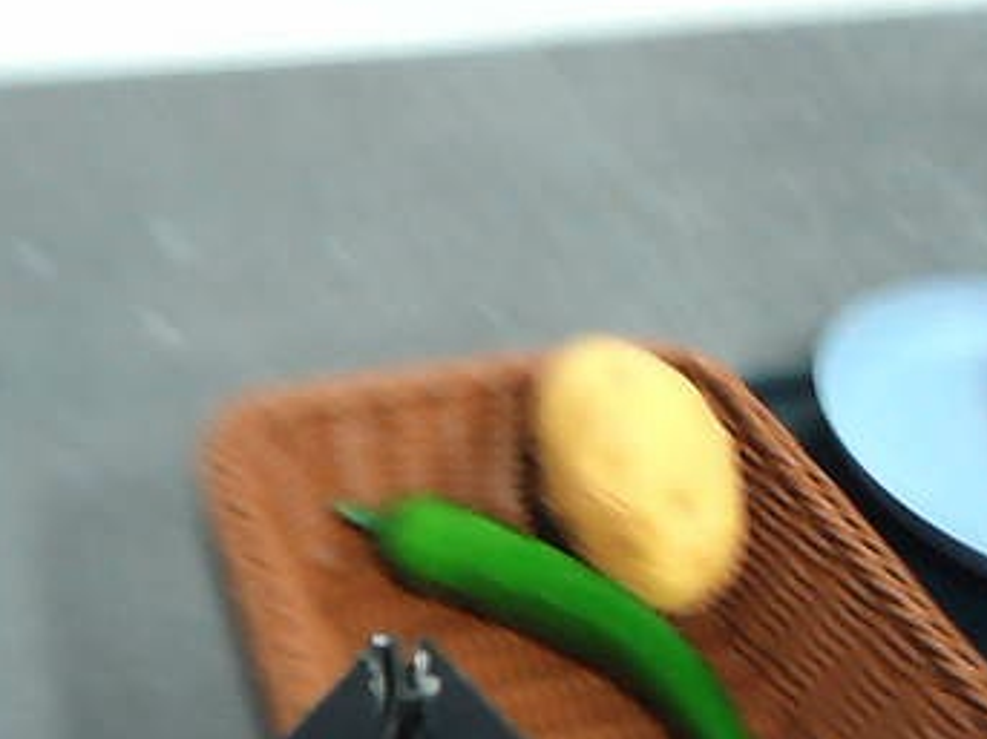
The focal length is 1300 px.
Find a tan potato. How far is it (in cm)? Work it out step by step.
Location: (640, 461)
Edges: (557, 351), (716, 590)
Apparent size = √((716 - 557)² + (590 - 351)²) = 287 px
Physical size ≈ 9.6 cm
Distance from the camera = focal length · physical size / apparent size = 1300 · 9.6 / 287 = 43.5 cm
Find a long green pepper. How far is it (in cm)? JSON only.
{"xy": [458, 556], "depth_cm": 42.7}
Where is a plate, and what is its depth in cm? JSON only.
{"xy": [933, 406], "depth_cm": 55.8}
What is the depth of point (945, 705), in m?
0.366
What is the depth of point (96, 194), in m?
0.674
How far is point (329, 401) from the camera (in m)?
0.445
